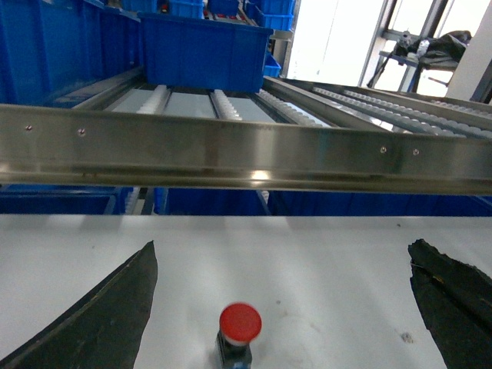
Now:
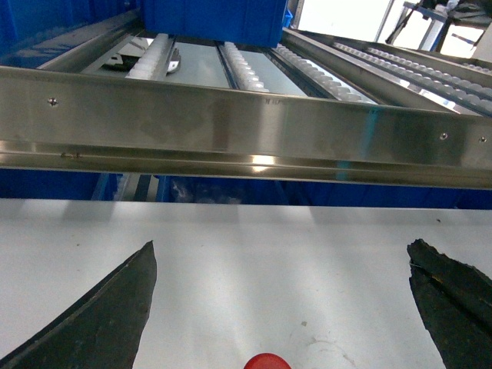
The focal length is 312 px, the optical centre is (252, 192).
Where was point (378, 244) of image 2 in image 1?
[344, 244]
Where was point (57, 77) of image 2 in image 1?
[85, 114]
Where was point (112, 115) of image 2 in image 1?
[124, 141]
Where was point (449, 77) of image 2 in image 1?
[411, 111]
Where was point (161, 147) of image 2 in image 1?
[161, 164]
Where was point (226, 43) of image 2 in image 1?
[215, 90]
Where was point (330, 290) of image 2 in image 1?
[301, 278]
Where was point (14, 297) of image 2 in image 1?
[44, 284]
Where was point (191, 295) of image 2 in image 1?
[185, 282]
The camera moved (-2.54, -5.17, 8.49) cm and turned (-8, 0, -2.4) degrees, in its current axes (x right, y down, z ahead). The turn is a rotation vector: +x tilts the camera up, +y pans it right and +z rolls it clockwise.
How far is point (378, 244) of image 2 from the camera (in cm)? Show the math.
In image 1: (344, 244)
Lens distortion: small
With the camera's turn undone = (344, 244) rotated by (8, 0, 2.4) degrees = (341, 204)
Parallax in y = 204 - 244 = -40 px
Pixels from centre = 204 - 192 = 12 px
Depth = (focal length * move down - pixels from centre * move ahead) / parallax = (312 * (-5.17) - 12 * 8.49) / (-40) = (-1613.04 - 101.88) / (-40) = -1714.92 / (-40) = 42.9 cm
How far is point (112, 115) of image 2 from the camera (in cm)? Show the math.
In image 1: (124, 141)
Lens distortion: small
With the camera's turn undone = (124, 141) rotated by (8, 0, 2.4) degrees = (123, 89)
Parallax in y = 89 - 115 = -26 px
Pixels from centre = 89 - 192 = -103 px
Depth = (focal length * move down - pixels from centre * move ahead) / parallax = (312 * (-5.17) - (-103) * 8.49) / (-26) = (-1613.04 - (-874.47)) / (-26) = -738.57 / (-26) = 28.4 cm
